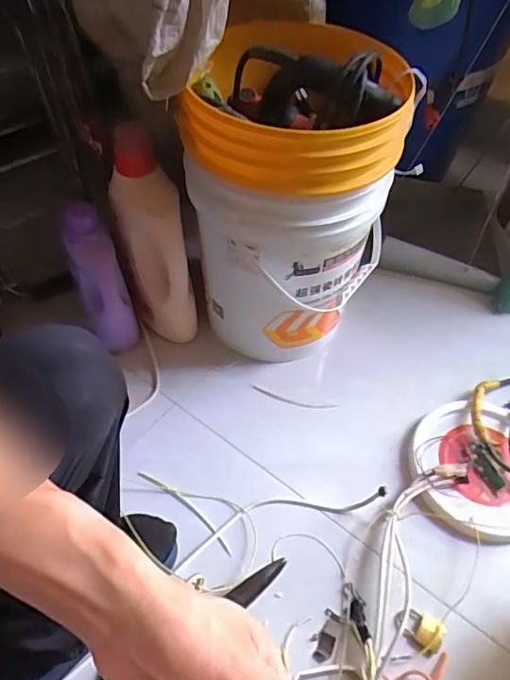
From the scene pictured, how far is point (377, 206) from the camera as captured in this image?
0.736 m

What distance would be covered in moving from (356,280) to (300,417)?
9.88 inches

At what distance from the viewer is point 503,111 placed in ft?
3.892

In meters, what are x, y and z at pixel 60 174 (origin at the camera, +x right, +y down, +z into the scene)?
(-0.351, -0.300, 0.952)

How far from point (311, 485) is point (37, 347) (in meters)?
0.558

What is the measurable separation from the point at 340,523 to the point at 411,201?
2.375 ft

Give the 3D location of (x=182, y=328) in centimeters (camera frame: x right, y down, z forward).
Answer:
(-13.2, -2.2, 95.9)

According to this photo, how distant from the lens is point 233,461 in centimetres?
84.6

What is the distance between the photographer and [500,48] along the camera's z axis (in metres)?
0.943

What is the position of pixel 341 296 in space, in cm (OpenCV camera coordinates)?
(14.0, -7.1, 85.4)

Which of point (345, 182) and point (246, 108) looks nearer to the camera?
point (345, 182)

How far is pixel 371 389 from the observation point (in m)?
0.935

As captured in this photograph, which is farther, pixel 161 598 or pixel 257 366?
pixel 257 366

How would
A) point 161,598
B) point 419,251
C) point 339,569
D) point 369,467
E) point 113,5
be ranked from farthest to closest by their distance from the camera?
point 419,251
point 369,467
point 339,569
point 113,5
point 161,598

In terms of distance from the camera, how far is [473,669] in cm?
67.3

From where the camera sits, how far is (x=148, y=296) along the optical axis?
0.914 meters

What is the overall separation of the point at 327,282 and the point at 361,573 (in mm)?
428

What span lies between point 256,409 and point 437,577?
1.229 ft

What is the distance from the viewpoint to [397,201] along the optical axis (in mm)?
1138

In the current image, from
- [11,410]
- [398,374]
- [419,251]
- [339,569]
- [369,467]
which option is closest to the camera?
[11,410]

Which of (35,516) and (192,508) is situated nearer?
(35,516)

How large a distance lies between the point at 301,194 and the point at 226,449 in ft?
1.406

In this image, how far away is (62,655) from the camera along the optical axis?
1.946ft
